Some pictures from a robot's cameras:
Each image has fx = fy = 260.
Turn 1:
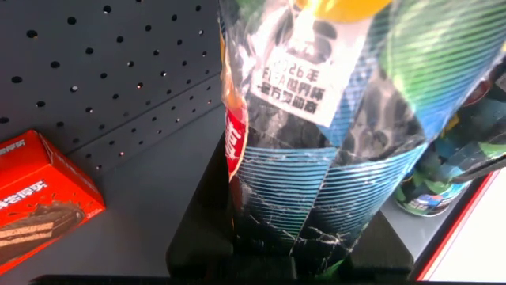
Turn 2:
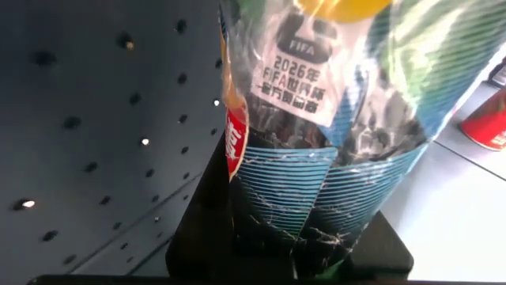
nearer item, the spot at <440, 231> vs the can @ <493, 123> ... spot at <440, 231>
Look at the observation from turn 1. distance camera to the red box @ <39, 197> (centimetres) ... 20
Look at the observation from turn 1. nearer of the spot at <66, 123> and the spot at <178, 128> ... spot at <66, 123>
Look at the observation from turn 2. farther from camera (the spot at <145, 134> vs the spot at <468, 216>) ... spot at <468, 216>
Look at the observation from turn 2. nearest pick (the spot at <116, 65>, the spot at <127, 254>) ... spot at <116, 65>
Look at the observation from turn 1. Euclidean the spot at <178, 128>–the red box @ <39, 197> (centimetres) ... 16
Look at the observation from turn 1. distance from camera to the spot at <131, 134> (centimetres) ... 28
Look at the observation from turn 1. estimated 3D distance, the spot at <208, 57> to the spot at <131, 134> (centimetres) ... 12
